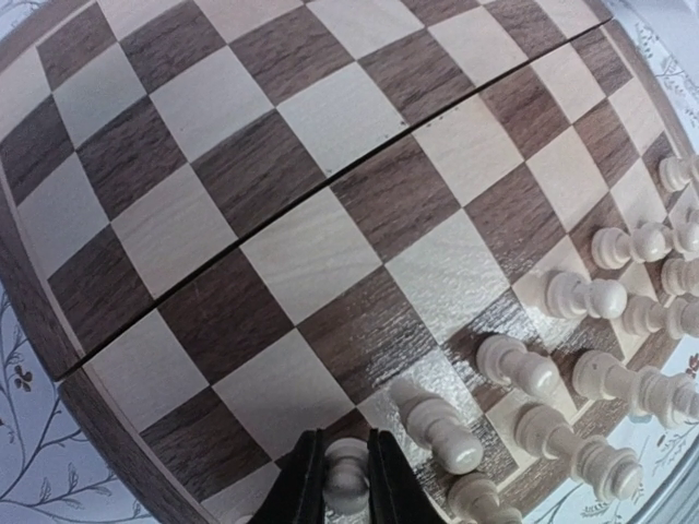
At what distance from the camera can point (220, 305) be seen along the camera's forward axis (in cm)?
10.0

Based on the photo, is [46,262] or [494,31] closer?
[46,262]

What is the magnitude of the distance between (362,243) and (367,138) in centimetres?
3.2

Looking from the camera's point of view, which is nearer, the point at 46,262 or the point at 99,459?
the point at 46,262

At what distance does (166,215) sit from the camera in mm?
99

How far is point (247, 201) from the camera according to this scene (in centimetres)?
10.2

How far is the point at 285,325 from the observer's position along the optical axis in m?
0.102

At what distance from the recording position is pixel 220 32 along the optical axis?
0.104m

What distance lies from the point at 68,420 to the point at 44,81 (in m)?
0.134

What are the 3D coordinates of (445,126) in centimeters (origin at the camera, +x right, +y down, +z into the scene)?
(3.1, -4.1, 11.0)

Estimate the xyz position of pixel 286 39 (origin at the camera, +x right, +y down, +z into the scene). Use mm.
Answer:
(-19, -71, 107)

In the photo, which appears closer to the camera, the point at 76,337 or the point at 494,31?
the point at 76,337

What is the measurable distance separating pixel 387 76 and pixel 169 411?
12.3 centimetres

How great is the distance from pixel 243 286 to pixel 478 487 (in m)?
0.098

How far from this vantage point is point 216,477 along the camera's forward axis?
3.80 inches

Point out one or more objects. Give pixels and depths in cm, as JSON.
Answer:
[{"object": "cream pawn", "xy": [346, 472], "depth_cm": 7.8}]

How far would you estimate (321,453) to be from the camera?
81 millimetres

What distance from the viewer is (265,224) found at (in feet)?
0.336
